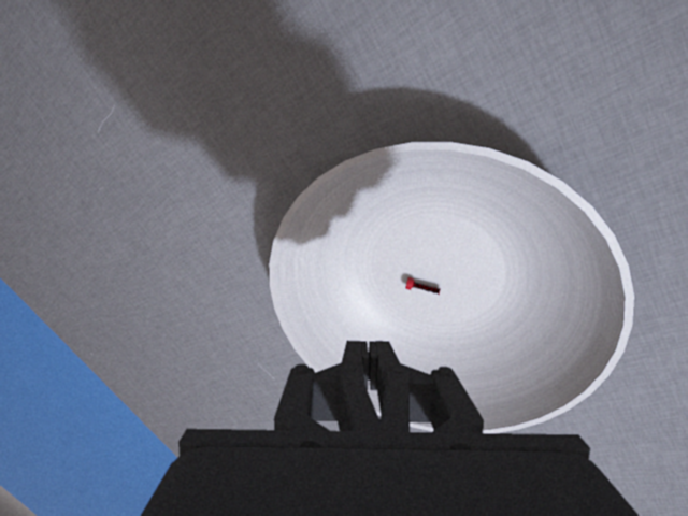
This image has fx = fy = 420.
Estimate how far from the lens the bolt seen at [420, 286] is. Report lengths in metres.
It's 0.242 m away.
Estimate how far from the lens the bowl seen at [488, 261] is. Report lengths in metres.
It's 0.228 m away.
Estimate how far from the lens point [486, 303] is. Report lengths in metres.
It's 0.241 m away.
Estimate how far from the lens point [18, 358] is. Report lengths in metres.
It's 2.197 m away.
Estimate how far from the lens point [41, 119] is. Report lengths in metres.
It's 0.277 m away.
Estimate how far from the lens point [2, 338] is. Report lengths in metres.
It's 2.137 m away.
